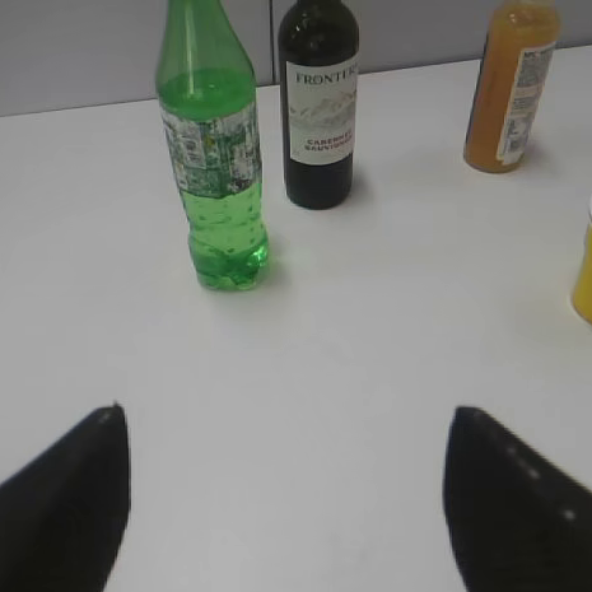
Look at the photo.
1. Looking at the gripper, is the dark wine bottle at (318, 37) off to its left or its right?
right
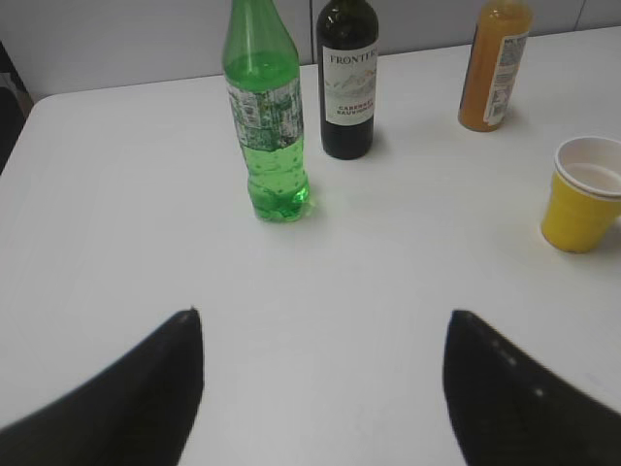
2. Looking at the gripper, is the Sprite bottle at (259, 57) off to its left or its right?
left
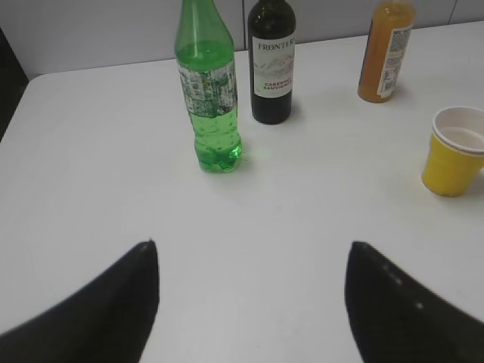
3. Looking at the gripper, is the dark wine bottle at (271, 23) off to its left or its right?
right
